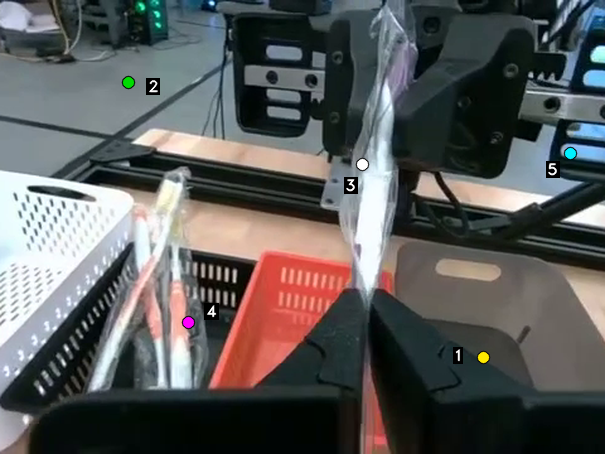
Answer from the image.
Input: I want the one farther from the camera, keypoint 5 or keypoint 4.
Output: keypoint 4
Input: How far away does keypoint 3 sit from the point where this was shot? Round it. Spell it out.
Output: five inches
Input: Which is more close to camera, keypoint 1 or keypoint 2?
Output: keypoint 1
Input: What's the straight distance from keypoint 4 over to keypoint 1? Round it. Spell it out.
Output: ten inches
